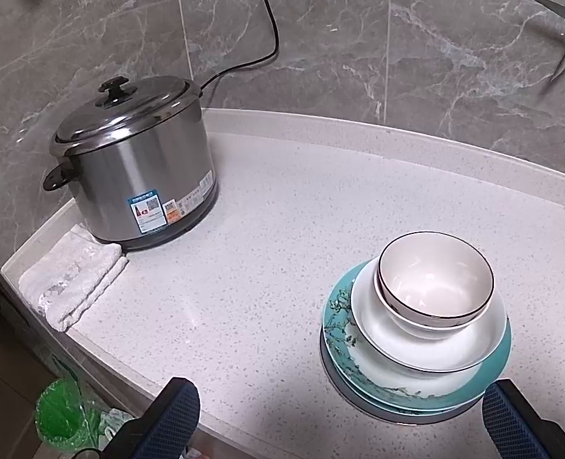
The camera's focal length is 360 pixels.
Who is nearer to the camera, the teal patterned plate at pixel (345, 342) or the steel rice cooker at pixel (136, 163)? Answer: teal patterned plate
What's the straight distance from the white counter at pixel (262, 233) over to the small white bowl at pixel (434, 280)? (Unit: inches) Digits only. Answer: 13.6
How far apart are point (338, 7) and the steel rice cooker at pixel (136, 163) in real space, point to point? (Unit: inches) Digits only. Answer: 20.8
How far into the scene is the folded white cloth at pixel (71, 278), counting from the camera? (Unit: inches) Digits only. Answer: 24.6
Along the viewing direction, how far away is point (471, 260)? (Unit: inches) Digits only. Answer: 16.0
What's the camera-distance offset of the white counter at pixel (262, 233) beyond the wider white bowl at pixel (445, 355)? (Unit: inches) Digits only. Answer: 11.5
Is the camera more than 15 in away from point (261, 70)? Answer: Yep.
